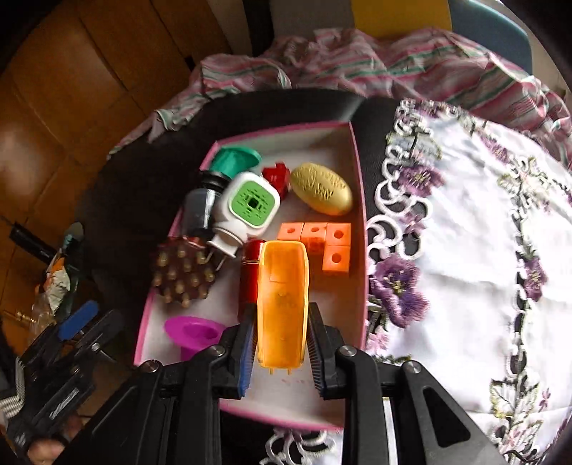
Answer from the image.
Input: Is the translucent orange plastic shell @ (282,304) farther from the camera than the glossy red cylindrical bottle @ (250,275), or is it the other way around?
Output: That's the glossy red cylindrical bottle.
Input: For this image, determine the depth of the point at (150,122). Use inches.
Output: Around 23.3 inches.
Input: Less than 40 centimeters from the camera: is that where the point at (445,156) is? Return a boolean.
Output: True
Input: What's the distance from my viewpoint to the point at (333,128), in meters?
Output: 0.231 meters from the camera.
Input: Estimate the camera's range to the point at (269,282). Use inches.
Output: 4.3 inches, roughly.
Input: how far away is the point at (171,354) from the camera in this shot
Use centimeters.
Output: The point at (171,354) sits about 18.1 centimeters away.
